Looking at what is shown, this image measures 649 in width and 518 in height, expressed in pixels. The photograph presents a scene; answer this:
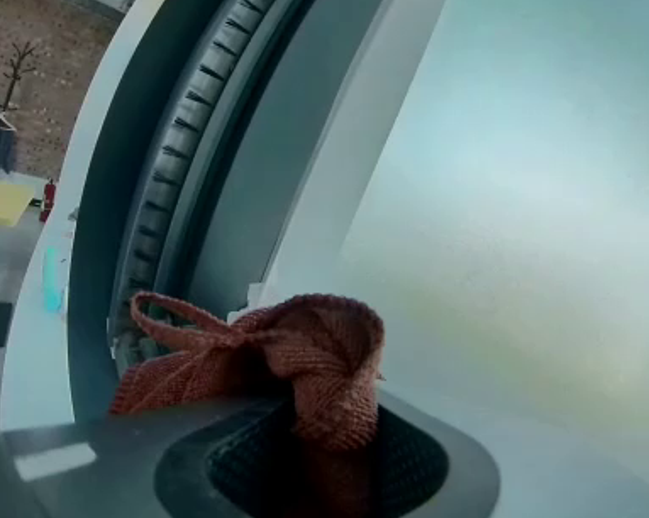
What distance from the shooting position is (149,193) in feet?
0.369

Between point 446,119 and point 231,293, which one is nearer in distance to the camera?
point 446,119

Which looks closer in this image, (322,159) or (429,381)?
(429,381)

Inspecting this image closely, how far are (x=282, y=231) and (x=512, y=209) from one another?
130mm

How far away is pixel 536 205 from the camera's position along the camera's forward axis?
8.3cm

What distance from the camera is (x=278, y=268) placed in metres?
0.168

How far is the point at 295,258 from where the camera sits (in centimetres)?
16.0

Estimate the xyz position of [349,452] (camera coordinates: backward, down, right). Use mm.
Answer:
(-74, 65, 8)

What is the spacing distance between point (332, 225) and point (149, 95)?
5.12 inches

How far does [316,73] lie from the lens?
13.1 centimetres

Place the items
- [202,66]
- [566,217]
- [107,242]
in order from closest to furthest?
[566,217] < [202,66] < [107,242]

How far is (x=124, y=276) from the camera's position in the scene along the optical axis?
0.395ft

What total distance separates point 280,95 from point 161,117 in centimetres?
6.6

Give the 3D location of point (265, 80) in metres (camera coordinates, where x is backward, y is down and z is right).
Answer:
(-0.116, -0.094, -0.031)

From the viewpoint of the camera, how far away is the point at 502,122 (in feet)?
0.306

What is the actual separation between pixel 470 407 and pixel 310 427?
0.218ft

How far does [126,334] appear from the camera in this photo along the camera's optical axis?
0.414 feet

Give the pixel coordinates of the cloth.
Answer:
(299, 351)
